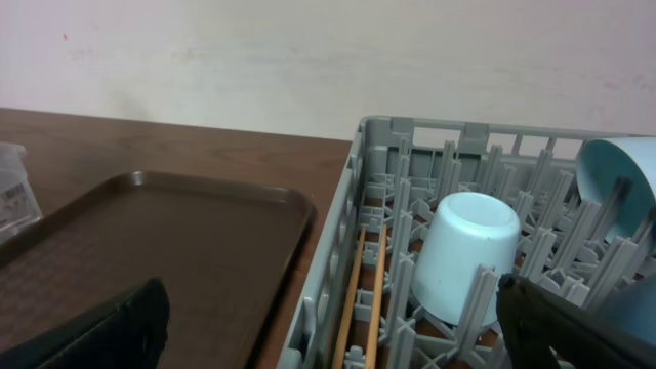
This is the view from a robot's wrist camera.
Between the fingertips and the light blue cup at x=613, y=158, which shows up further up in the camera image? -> the light blue cup at x=613, y=158
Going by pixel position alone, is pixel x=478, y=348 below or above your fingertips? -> below
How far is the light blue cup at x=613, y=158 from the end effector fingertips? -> 378 millimetres
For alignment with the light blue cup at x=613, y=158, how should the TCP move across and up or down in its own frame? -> right by 288 millimetres, down by 43 millimetres
